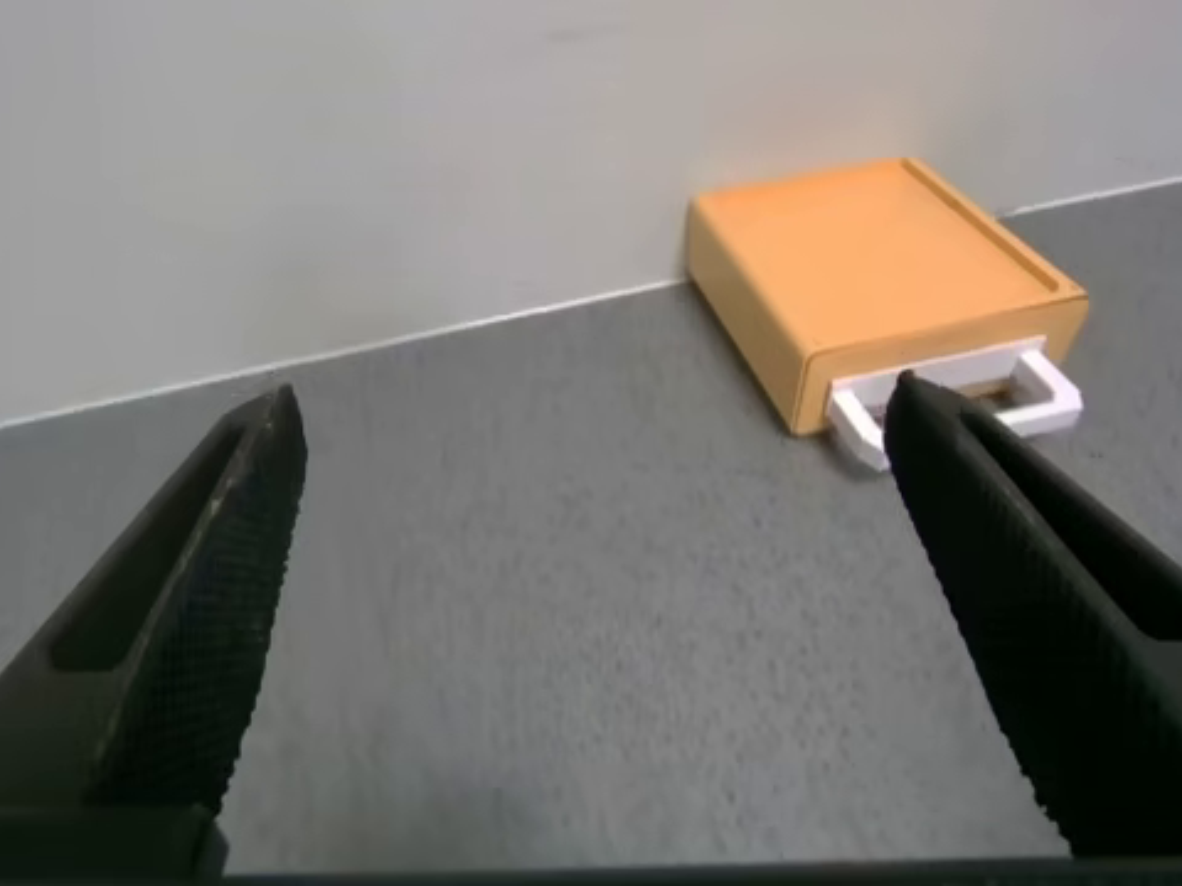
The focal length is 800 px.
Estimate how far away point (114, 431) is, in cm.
62.5
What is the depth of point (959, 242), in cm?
56.9
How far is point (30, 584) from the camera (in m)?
0.522
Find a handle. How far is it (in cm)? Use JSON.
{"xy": [1015, 360], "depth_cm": 52.2}
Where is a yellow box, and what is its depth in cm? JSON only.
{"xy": [860, 274], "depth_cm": 55.2}
